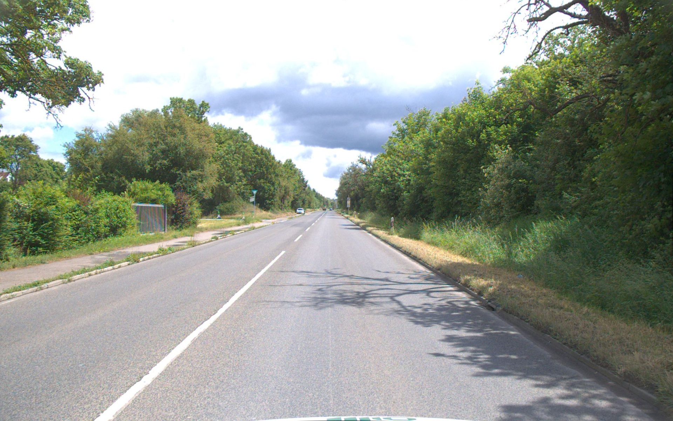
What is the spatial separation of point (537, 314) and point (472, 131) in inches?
866

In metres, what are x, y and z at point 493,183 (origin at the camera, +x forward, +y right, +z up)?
(24.53, 6.58, 0.98)

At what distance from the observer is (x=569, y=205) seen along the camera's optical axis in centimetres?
1854

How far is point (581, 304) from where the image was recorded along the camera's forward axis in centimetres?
908

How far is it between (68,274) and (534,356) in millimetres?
11255

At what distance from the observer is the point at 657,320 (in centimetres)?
757

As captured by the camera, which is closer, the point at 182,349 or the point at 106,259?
the point at 182,349

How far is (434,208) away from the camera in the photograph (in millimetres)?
37980

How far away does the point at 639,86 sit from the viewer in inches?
345

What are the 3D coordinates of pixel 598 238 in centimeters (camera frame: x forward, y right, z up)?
(1401, 636, -74)

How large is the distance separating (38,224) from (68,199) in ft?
7.66

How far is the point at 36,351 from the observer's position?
628 cm

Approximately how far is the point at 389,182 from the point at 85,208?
25281 mm

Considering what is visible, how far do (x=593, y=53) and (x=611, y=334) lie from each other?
4572 millimetres

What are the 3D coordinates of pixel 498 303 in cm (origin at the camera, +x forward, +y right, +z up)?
(910, 251, -148)

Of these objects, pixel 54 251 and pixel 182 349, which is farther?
pixel 54 251

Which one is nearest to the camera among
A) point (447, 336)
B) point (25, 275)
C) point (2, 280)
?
point (447, 336)

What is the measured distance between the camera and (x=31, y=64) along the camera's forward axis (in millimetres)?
14481

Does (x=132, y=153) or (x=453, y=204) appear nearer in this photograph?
(x=453, y=204)

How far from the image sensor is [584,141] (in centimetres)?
1939

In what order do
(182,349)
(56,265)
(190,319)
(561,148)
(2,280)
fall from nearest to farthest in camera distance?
(182,349)
(190,319)
(2,280)
(56,265)
(561,148)

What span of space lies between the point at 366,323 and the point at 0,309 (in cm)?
628

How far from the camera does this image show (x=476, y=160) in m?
28.7
